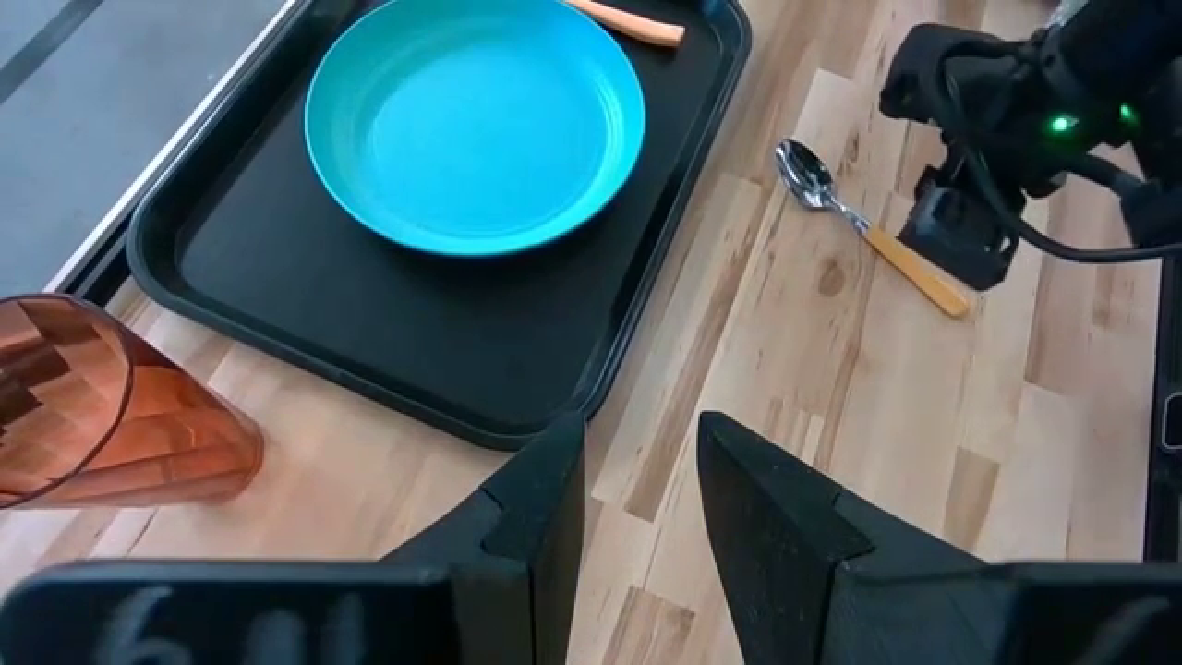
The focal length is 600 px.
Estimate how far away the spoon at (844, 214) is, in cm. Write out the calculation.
Actual size ≈ 19.1 cm
Opposite edges: (776, 149), (953, 317)
Apparent size = √((953 - 776)² + (317 - 149)²) = 244 px
Distance from the camera = focal length × actual size / apparent size = 600 × 19.1 / 244 = 47.0 cm
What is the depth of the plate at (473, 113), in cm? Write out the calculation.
Actual size ≈ 25.1 cm
Opposite edges: (305, 128), (643, 128)
Apparent size = 643 - 305 = 338 px
Distance from the camera = focal length × actual size / apparent size = 600 × 25.1 / 338 = 44.6 cm
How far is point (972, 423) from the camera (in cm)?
43.1
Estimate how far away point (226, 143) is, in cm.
45.4
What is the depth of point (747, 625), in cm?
8.3
